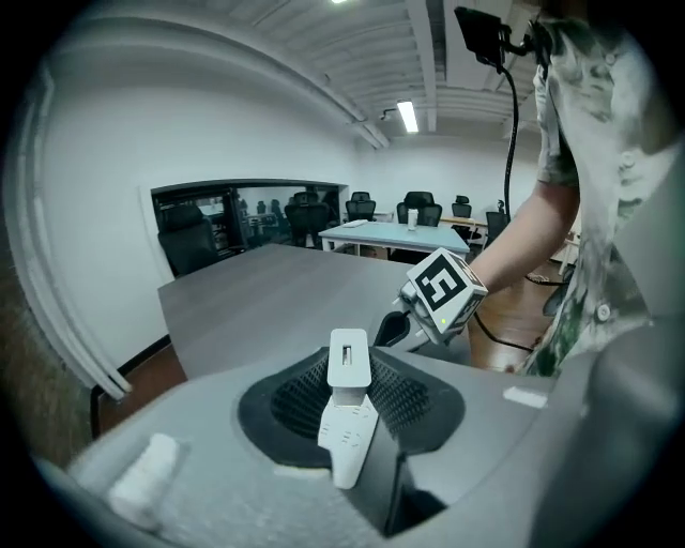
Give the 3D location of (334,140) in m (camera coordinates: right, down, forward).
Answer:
(-0.173, -2.443, 2.526)

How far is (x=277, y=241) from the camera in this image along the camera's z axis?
89.58 inches

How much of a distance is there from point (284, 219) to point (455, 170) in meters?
3.555

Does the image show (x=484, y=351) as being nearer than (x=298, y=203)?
Yes

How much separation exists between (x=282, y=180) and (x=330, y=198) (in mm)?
1563

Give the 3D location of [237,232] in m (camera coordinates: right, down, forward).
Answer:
(-1.259, -0.459, 1.681)

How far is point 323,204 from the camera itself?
1709mm

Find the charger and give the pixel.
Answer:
[348,352]

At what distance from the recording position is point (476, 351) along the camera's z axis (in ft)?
3.231

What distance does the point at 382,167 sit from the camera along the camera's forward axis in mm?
3359

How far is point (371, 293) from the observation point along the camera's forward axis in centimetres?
51.0

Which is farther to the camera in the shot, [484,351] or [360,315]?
[484,351]

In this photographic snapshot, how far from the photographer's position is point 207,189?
1.222 meters

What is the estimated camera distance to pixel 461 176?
266.6cm

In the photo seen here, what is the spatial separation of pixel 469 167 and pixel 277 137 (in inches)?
141.90

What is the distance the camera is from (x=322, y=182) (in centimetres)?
258.3

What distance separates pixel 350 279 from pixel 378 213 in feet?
9.476

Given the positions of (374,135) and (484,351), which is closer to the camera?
(484,351)
